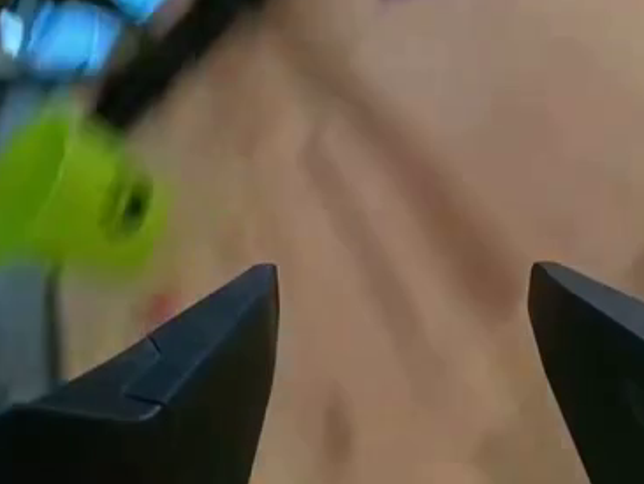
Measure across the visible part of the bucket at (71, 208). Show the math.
Real size ~ 13.7 cm
Edge pixels: (64, 264), (73, 109)
Size in the image = sqrt((73 - 64)**2 + (264 - 109)**2) = 155 px
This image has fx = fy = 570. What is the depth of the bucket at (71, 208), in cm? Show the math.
Depth = focal length * real size / size in the image = 570 * 13.7 / 155 = 50.4 cm
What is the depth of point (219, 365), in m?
0.072
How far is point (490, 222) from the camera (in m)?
0.364
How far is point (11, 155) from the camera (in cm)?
52.9
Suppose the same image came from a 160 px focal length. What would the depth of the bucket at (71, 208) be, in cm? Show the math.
Depth = focal length * real size / size in the image = 160 * 13.7 / 155 = 14.1 cm
